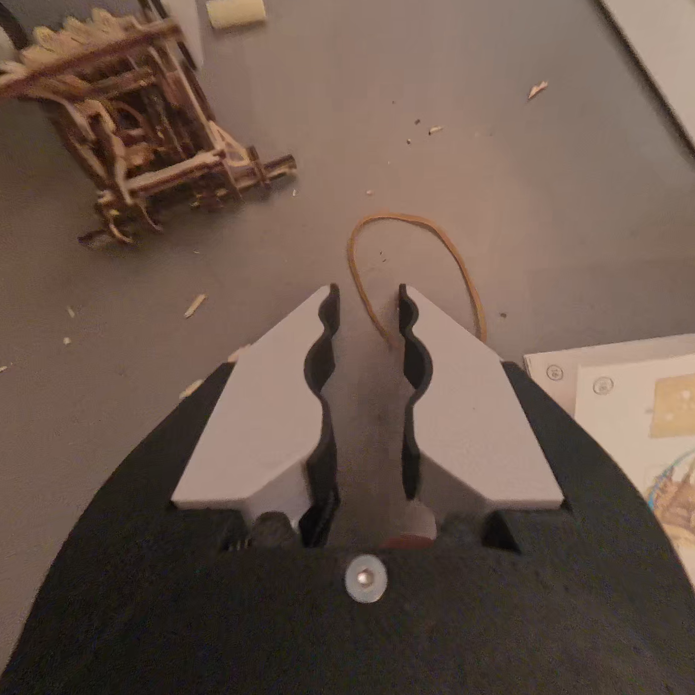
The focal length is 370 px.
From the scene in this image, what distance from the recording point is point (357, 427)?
14.8 cm

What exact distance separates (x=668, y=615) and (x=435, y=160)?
0.165 m

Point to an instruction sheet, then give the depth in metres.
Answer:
[689,456], 0.122 metres

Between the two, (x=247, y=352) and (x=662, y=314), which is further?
(x=662, y=314)

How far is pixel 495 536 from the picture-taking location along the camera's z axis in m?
0.065

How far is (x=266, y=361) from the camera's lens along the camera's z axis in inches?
3.77

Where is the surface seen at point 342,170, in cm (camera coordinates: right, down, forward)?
(-0.2, -8.1, 16.1)

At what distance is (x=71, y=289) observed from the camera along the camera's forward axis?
0.159 m

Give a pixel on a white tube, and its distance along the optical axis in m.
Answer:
[237,10], 0.163 m

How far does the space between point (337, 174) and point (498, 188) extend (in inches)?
2.87

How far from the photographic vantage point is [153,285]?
0.158 metres

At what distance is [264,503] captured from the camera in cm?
6.7

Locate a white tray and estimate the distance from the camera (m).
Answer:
(642,55), 0.157 m

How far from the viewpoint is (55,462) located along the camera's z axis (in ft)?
0.495

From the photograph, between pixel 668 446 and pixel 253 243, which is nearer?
pixel 668 446

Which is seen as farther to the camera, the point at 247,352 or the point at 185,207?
the point at 185,207

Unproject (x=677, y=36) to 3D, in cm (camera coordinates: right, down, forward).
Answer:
(16.0, -15.1, 15.8)

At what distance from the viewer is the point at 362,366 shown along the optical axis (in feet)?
0.495

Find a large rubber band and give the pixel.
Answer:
(411, 220)

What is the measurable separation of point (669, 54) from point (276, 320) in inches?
8.84

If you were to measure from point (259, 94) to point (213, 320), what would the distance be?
10.8cm
